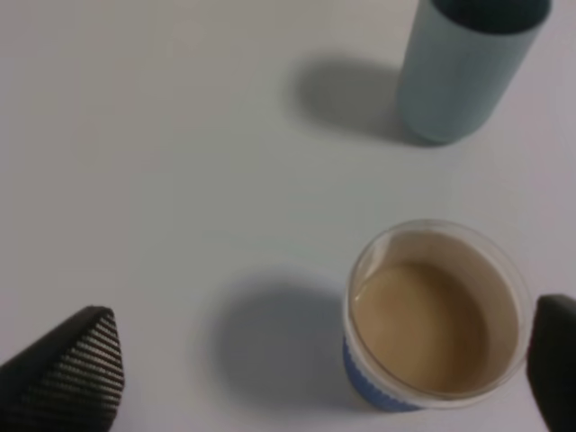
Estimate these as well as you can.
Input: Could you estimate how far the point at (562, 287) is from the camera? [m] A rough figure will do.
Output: roughly 0.30 metres
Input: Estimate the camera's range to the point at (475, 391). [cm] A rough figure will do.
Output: roughly 20 centimetres
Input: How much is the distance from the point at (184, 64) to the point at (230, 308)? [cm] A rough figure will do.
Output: roughly 19 centimetres
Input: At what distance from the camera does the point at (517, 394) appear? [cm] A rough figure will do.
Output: roughly 27 centimetres
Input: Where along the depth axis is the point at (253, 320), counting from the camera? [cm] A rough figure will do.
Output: roughly 29 centimetres
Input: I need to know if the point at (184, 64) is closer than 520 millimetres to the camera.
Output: yep
